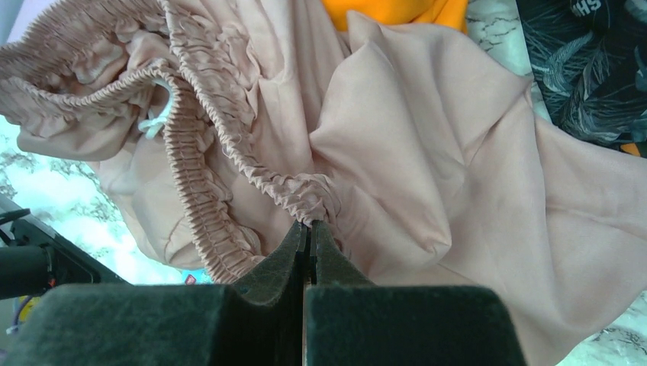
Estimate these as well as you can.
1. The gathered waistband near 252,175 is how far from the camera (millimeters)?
~149 millimeters
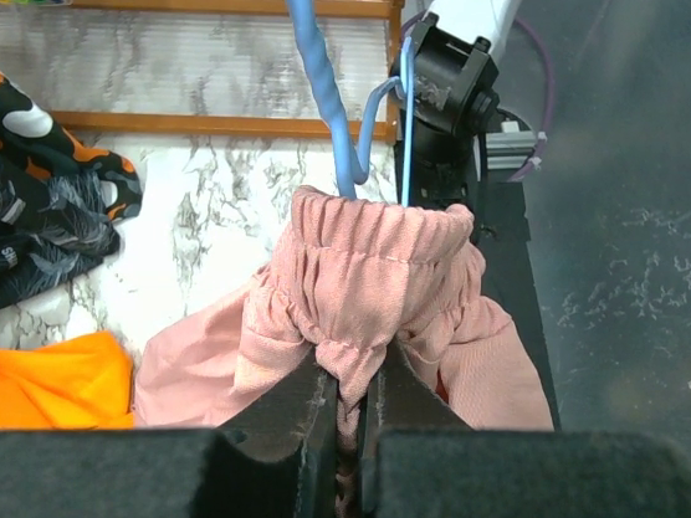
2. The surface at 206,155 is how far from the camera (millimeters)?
~562 millimeters
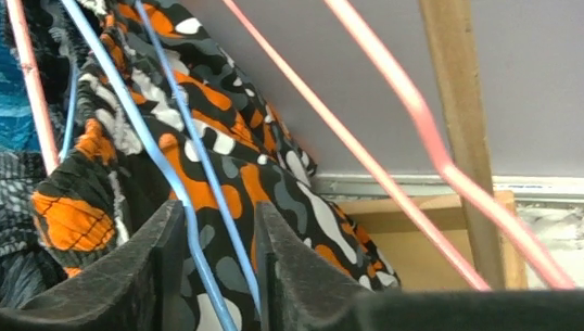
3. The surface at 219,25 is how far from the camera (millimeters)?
~432 millimeters
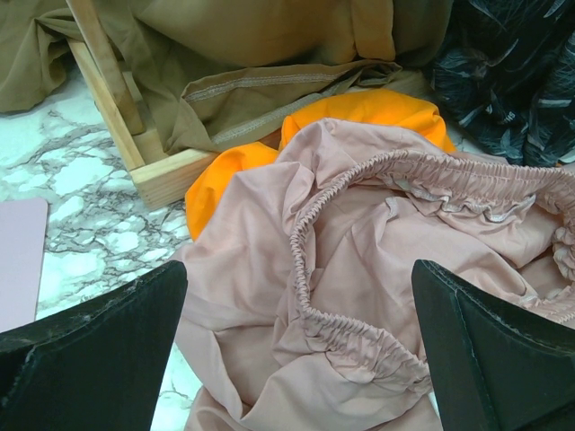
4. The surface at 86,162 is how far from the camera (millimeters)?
~432 millimeters
